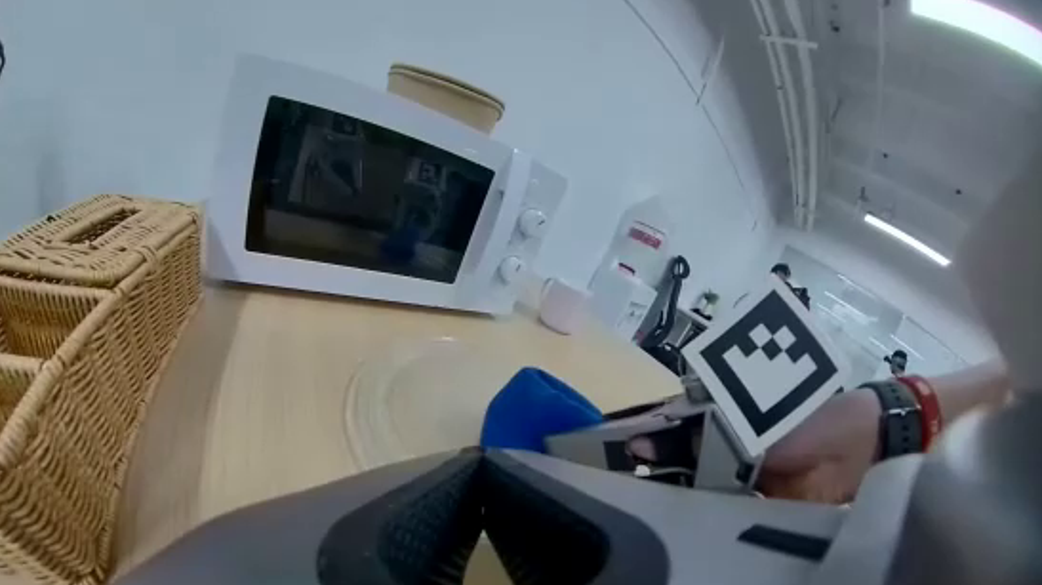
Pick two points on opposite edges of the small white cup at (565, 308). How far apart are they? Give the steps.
True size: about 9.0 cm
Endpoints: (540, 300), (584, 314)
Apparent size = sqrt((584 - 540)^2 + (314 - 300)^2) = 46 px
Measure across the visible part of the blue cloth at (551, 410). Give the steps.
True size: about 8.7 cm
Endpoints: (488, 406), (600, 414)
Apparent size = sqrt((600 - 488)^2 + (414 - 406)^2) = 112 px
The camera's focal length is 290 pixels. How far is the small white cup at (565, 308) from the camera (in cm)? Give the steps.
Depth = focal length * true size / apparent size = 290 * 9.0 / 46 = 56.7 cm
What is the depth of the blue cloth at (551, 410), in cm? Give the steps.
Depth = focal length * true size / apparent size = 290 * 8.7 / 112 = 22.5 cm
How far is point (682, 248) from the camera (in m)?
2.048
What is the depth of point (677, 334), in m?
2.526
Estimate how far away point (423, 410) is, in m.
0.251
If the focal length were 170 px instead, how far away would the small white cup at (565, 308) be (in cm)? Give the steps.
Depth = focal length * true size / apparent size = 170 * 9.0 / 46 = 33.3 cm
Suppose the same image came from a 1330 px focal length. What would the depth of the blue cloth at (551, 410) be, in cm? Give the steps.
Depth = focal length * true size / apparent size = 1330 * 8.7 / 112 = 103.3 cm
